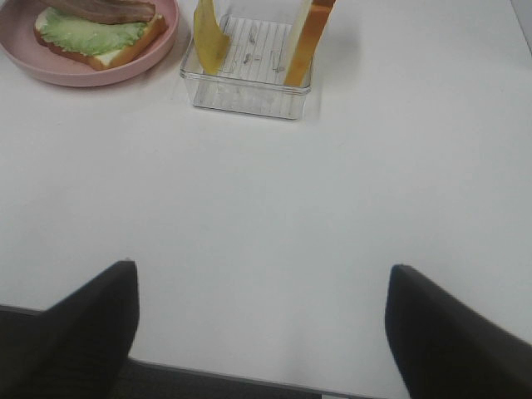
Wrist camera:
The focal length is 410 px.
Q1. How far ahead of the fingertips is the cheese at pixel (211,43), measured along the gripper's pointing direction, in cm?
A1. 39.6

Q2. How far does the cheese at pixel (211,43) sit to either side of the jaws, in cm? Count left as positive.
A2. 5.4

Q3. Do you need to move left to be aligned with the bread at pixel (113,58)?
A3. yep

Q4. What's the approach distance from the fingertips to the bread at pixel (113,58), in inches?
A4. 14.7

